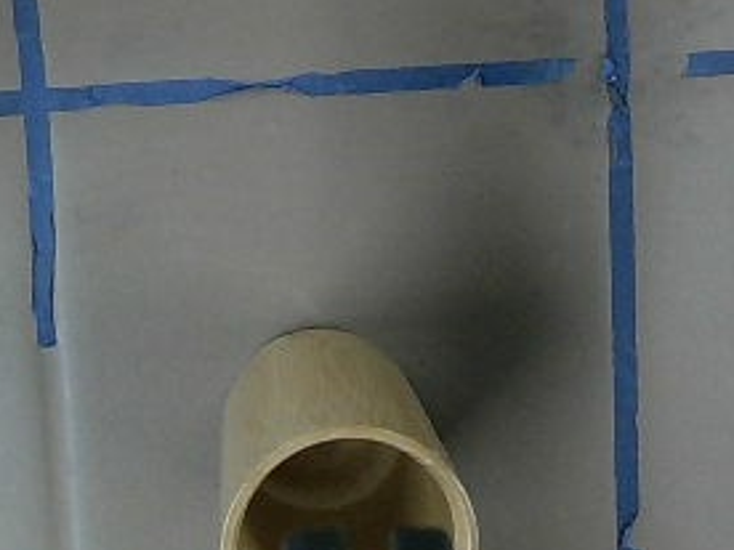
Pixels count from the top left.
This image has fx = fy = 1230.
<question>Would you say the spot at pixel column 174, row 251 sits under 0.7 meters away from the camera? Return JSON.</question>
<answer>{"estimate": true}</answer>
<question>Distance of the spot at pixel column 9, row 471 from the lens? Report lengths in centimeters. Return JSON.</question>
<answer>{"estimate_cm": 51.4}</answer>
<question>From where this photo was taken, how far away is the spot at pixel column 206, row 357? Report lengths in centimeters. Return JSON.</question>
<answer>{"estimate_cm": 51.2}</answer>
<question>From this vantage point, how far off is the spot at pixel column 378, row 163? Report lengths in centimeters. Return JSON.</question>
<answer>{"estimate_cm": 50.3}</answer>
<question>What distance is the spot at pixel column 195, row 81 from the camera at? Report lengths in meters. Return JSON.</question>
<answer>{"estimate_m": 0.490}</answer>
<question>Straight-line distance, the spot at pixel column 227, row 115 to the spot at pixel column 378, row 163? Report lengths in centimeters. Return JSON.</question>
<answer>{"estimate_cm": 6.5}</answer>
